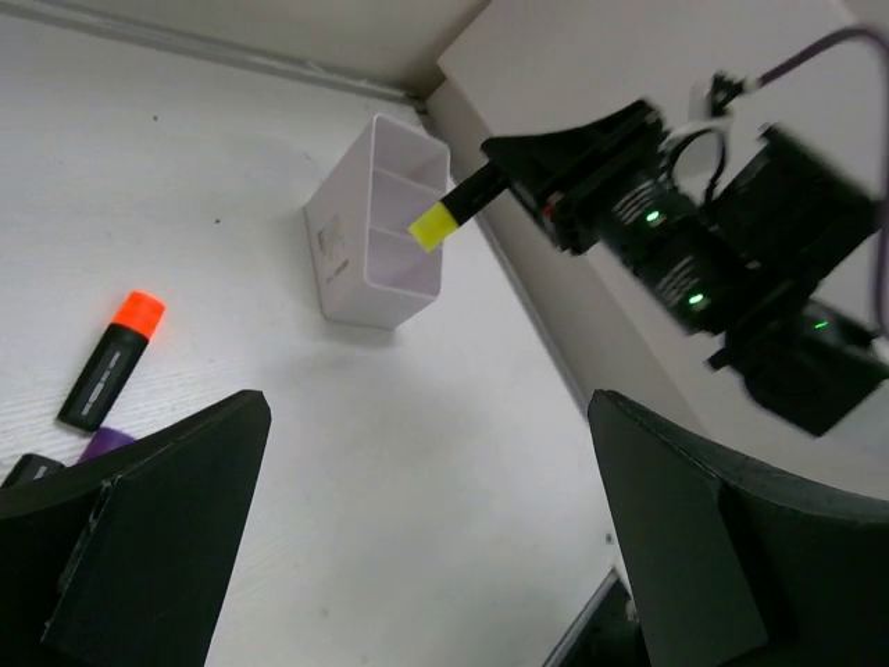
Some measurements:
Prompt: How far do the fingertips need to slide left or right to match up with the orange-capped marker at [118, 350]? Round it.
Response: left by 22 centimeters

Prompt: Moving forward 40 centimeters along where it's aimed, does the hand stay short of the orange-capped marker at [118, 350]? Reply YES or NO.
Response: NO

